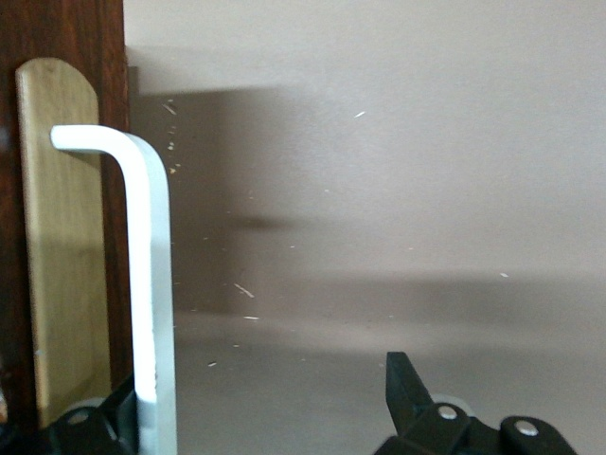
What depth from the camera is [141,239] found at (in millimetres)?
107

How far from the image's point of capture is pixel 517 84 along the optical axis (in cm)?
23.0

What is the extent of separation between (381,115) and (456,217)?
0.279 feet

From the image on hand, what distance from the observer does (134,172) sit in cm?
10.7

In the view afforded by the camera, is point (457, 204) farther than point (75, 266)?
Yes

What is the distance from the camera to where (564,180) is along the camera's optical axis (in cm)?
23.0

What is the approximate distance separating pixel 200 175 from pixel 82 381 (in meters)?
0.169

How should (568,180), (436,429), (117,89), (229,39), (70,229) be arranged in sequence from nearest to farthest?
(436,429) → (70,229) → (117,89) → (568,180) → (229,39)

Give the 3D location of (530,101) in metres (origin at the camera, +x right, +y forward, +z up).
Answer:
(0.142, 0.230, 0.082)

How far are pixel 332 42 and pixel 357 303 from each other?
7.12 inches

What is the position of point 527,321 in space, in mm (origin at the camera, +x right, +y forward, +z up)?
(147, 242, -60)

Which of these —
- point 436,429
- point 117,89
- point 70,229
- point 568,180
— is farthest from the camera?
point 568,180

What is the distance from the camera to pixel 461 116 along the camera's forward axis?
0.779 feet

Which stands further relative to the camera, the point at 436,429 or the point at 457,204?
the point at 457,204

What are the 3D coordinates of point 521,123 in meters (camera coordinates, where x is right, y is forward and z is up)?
(0.137, 0.232, 0.069)

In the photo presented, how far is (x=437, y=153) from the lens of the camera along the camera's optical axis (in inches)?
9.53

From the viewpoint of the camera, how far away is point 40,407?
11.9cm

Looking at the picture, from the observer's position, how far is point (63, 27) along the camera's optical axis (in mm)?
131

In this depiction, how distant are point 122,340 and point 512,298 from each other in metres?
0.233

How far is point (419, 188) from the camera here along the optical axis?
0.246 m

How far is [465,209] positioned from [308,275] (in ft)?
0.381

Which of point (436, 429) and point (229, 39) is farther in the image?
point (229, 39)

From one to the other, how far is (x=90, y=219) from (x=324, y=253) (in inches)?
6.23
